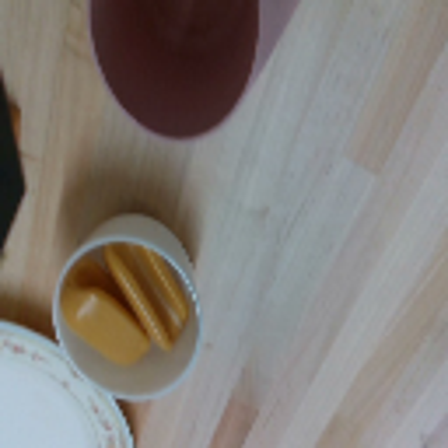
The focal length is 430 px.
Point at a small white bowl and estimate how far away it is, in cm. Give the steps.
Position in the image: (159, 372)
Opposite edges: (77, 368), (186, 259)
Apparent size = √((186 − 77)² + (368 − 259)²) = 154 px
Physical size ≈ 11.2 cm
Depth = focal length × physical size ÷ apparent size = 430 × 11.2 ÷ 154 = 31.3 cm
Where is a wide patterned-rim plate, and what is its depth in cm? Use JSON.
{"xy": [43, 400], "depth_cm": 42.4}
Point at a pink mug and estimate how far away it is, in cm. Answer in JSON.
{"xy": [176, 68], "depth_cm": 26.6}
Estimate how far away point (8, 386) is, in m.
0.416
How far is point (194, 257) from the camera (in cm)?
35.6
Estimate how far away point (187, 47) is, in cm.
28.3
